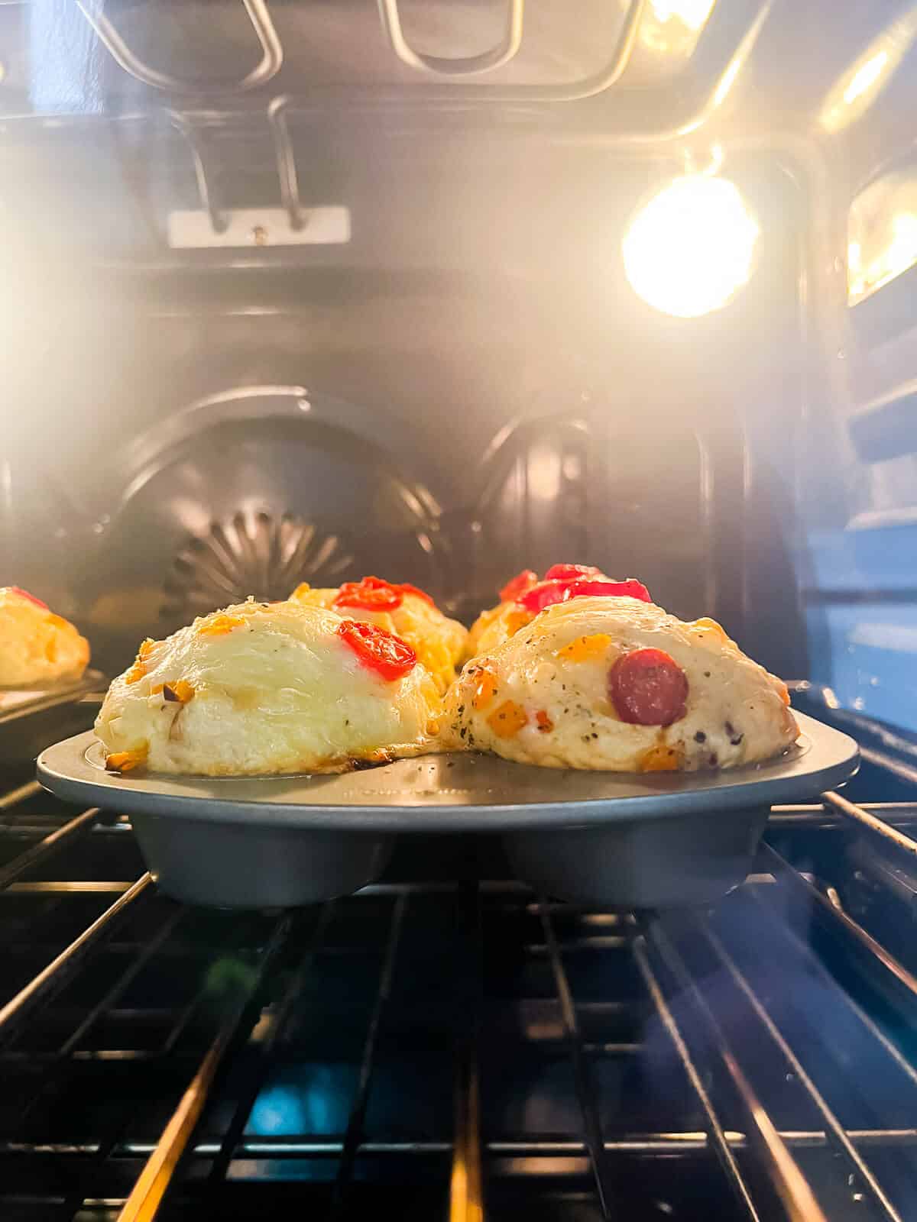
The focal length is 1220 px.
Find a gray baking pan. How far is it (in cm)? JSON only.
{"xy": [454, 794], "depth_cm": 33.7}
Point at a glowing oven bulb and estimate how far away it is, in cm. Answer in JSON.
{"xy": [691, 246], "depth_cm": 51.5}
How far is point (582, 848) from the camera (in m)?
0.367
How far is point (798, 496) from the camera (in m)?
0.526
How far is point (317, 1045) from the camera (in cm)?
37.4
